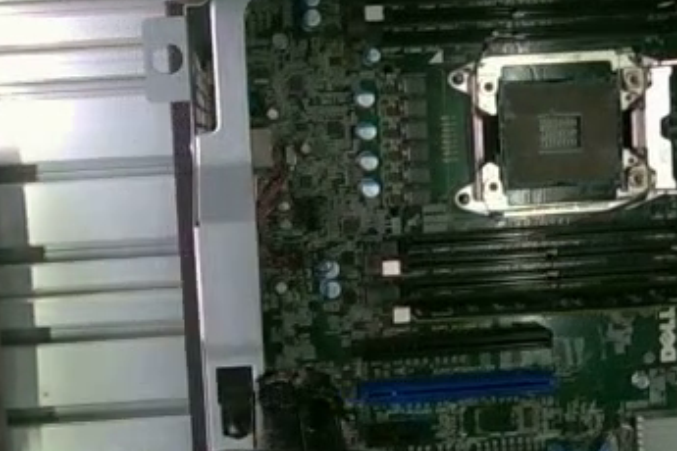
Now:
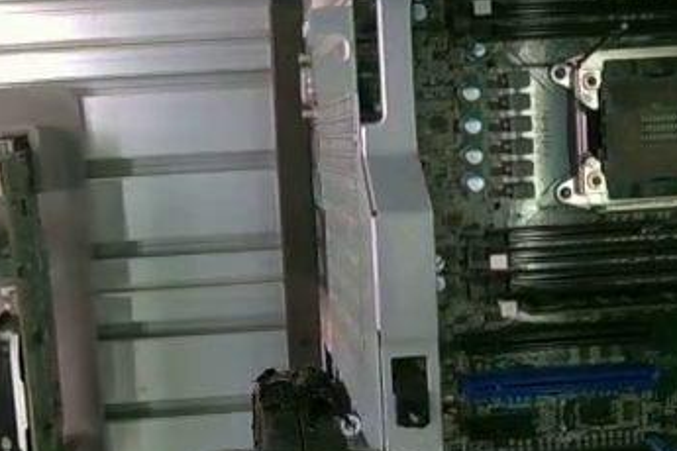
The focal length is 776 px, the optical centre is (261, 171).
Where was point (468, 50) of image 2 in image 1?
[363, 55]
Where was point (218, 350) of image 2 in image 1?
[121, 355]
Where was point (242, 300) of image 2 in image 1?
[144, 306]
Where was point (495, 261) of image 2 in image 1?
[388, 267]
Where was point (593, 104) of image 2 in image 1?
[491, 110]
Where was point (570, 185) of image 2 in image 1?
[468, 191]
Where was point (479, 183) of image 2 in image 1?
[374, 189]
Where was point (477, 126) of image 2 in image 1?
[372, 132]
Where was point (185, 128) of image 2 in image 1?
[86, 134]
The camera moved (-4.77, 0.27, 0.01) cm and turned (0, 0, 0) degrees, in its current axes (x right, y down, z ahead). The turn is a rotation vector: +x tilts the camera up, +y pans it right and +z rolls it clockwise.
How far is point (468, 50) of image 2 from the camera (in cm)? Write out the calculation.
In image 1: (363, 55)
Lens distortion: small
Corrected for the turn = (363, 55) rotated by (0, 0, 0) degrees = (363, 55)
Parallax in x = 363 - 468 = -105 px
Pixels from centre = 363 - 261 = 102 px
Depth = (focal length * move right - pixels from centre * move ahead) / parallax = (776 * (-4.77) - 102 * 0.01) / (-105) = (-3701.52 - 1.02) / (-105) = -3702.54 / (-105) = 35.3 cm
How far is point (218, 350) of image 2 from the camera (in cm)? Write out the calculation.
In image 1: (121, 355)
Lens distortion: small
Corrected for the turn = (121, 355) rotated by (0, 0, 0) degrees = (121, 355)
Parallax in x = 121 - 218 = -97 px
Pixels from centre = 121 - 261 = -140 px
Depth = (focal length * move right - pixels from centre * move ahead) / parallax = (776 * (-4.77) - (-140) * 0.01) / (-97) = (-3701.52 - (-1.4)) / (-97) = -3700.12 / (-97) = 38.1 cm
